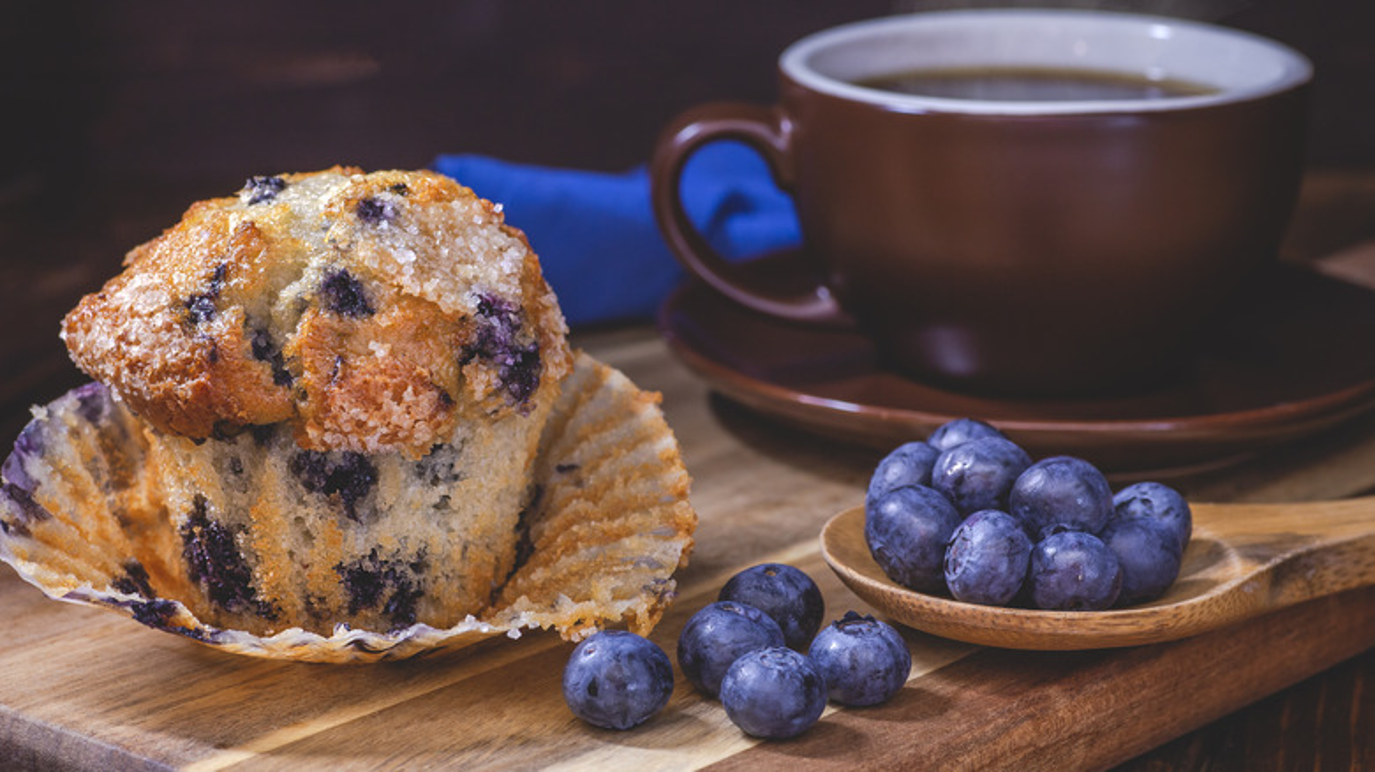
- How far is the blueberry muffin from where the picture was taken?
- approx. 33.6 cm
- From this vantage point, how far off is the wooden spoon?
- approx. 34.4 cm
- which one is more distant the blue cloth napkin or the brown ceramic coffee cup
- the blue cloth napkin
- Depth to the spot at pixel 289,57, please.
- approx. 61.5 cm
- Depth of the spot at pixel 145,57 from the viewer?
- approx. 59.1 cm
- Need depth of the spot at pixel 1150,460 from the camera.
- approx. 40.7 cm
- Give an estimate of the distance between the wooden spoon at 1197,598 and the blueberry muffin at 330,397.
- approx. 13.5 cm
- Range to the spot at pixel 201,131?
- approx. 60.0 cm
